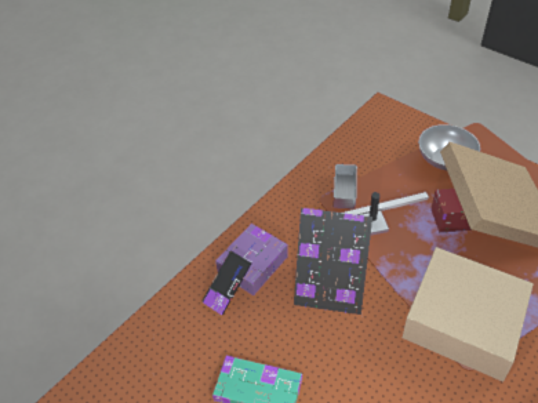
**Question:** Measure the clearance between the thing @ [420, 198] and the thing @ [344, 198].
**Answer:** roughly 8 millimetres

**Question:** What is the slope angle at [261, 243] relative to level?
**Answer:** roughly 0°

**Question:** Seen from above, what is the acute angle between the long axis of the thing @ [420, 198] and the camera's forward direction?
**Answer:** roughly 77°

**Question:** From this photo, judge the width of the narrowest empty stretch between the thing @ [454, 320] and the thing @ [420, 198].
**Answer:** roughly 139 millimetres

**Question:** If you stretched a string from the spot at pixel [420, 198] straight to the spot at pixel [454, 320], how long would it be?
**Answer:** roughly 284 millimetres

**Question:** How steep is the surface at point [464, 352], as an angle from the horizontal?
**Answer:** roughly 90°

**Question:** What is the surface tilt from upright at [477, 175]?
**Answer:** roughly 63°

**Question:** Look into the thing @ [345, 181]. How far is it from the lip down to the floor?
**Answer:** roughly 25 millimetres

